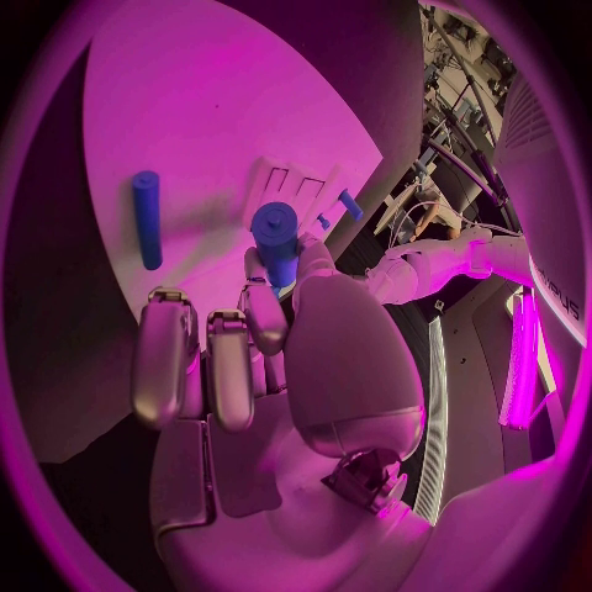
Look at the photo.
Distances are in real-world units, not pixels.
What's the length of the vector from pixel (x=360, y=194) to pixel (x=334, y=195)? 5.8 inches
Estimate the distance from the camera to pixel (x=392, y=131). 8.0 inches
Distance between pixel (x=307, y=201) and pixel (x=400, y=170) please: 19.1 inches
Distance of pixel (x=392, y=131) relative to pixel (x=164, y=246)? 13.8 inches
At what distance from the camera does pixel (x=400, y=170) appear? 16.4 inches
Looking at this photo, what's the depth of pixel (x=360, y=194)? 13.1 inches
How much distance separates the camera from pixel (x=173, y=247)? 4.1 inches
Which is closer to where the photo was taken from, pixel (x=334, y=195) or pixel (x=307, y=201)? Pixel (x=307, y=201)
